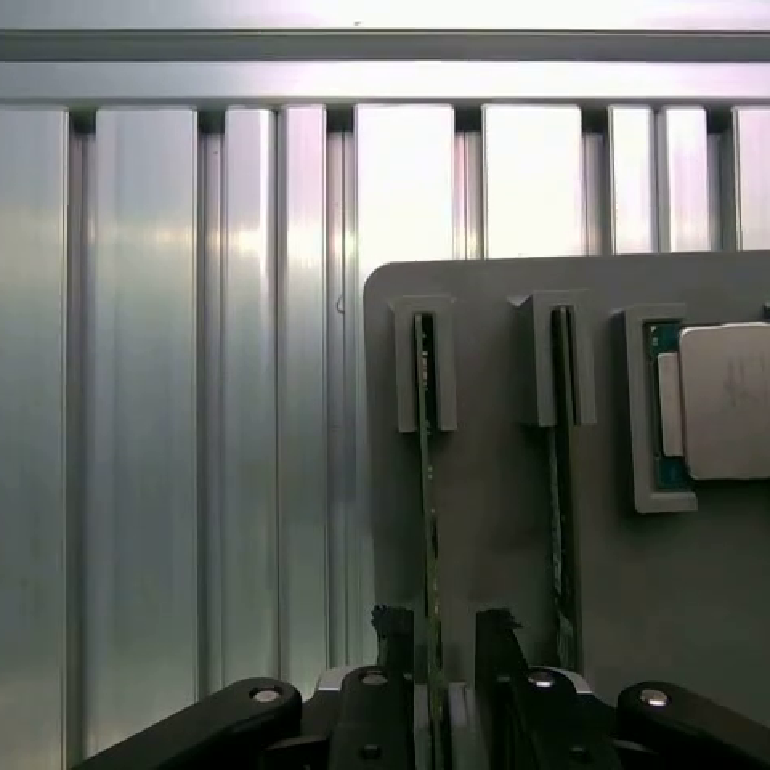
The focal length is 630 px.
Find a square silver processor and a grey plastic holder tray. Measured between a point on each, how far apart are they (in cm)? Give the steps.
Square silver processor: at (748, 389), depth ≈ 17.3 cm
Grey plastic holder tray: at (762, 600), depth ≈ 18.5 cm
Difference across the image ≈ 6.4 cm
Depth difference = 18.5 - 17.3 = 1.2 cm
Straight-line distance = √(difference across the image² + depth difference²) = √(6.4² + 1.2²) = 6.5 cm
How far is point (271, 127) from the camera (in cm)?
19.6
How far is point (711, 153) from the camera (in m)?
0.20
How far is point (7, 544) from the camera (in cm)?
18.8
